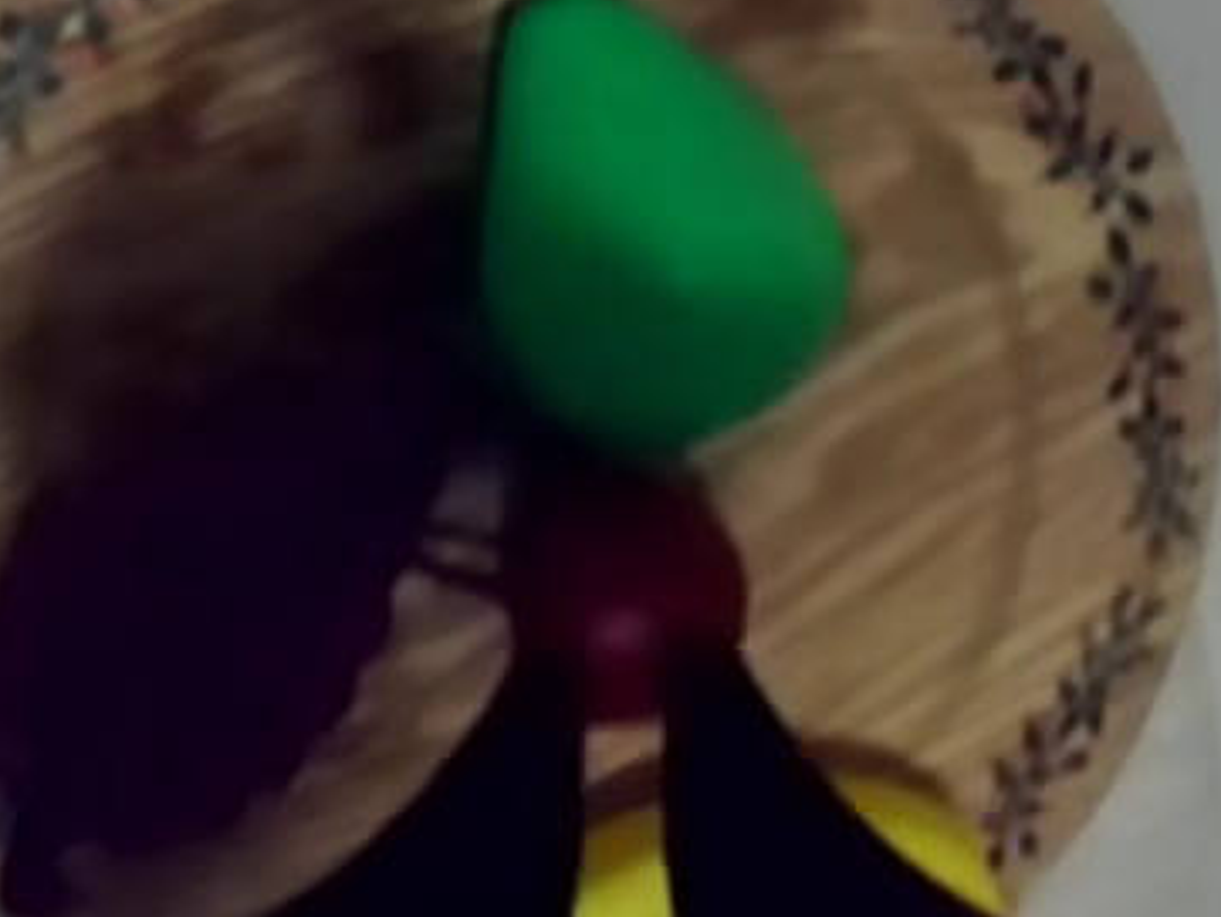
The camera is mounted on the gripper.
For the pear, the width is 0.071 metres.
